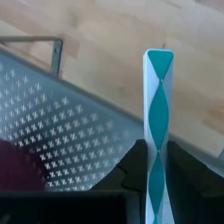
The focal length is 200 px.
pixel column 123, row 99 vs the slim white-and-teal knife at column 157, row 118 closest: the slim white-and-teal knife at column 157, row 118
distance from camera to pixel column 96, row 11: 30 cm
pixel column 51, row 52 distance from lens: 37 cm
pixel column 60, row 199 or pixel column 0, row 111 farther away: pixel column 0, row 111
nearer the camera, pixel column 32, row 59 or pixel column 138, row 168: pixel column 138, row 168
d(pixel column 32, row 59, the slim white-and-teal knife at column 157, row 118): 36 cm
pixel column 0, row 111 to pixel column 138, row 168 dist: 23 cm
